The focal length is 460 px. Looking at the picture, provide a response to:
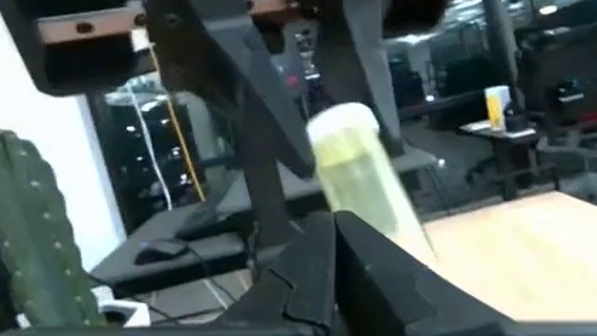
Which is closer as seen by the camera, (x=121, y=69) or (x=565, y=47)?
(x=121, y=69)

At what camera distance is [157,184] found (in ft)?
11.788

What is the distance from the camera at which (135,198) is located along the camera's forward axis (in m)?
3.618

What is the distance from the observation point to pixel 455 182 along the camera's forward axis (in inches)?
137.29

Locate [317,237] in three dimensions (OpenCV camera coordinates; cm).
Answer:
(0.4, 1.3, 8.9)

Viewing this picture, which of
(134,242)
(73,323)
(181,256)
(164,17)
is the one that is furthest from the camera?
(134,242)

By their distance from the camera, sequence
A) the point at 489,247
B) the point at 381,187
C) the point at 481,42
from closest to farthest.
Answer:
the point at 381,187 → the point at 489,247 → the point at 481,42

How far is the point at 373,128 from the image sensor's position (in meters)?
0.129

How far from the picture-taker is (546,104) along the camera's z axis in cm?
200.5

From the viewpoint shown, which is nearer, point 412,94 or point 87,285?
point 87,285

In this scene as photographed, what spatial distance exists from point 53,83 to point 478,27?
356.8 cm

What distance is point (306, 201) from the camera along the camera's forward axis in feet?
2.965

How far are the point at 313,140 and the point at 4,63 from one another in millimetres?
3359

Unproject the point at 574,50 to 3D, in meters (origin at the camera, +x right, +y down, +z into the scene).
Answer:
(1.173, -0.498, 1.929)

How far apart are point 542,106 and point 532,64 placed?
187 mm

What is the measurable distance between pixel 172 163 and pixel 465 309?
363.2 cm

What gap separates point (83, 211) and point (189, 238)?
8.985ft

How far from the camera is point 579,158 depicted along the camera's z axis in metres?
3.064

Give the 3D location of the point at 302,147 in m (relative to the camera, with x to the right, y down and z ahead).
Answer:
(0.001, -0.006, 0.135)

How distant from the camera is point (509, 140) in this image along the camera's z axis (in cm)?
215.8

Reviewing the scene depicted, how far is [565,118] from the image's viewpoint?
78.19 inches

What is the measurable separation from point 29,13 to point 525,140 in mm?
2280

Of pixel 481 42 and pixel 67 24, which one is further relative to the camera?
pixel 481 42
